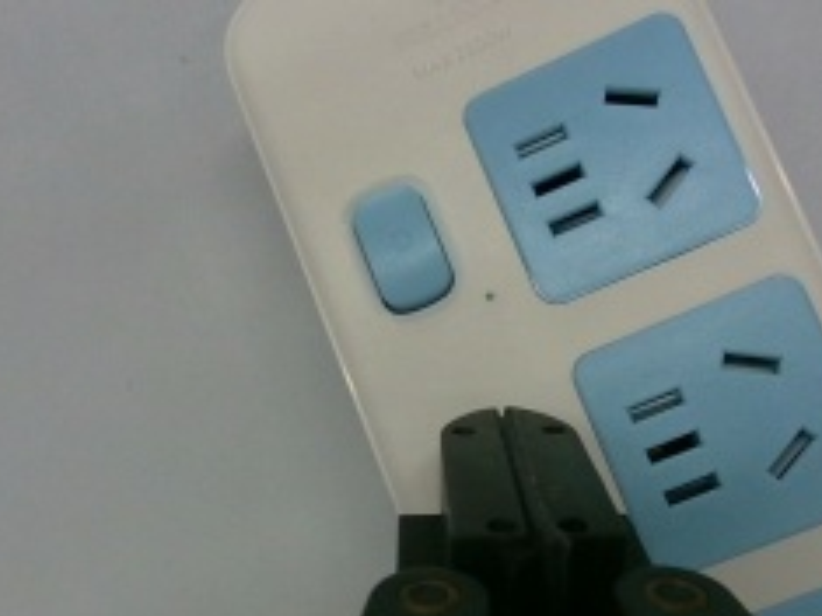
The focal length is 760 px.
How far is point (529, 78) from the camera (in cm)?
11.2
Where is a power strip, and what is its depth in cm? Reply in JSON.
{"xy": [606, 264], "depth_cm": 10.8}
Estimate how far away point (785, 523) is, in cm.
10.3
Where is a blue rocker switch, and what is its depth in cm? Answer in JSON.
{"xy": [400, 250], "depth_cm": 11.2}
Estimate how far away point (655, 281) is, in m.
0.107
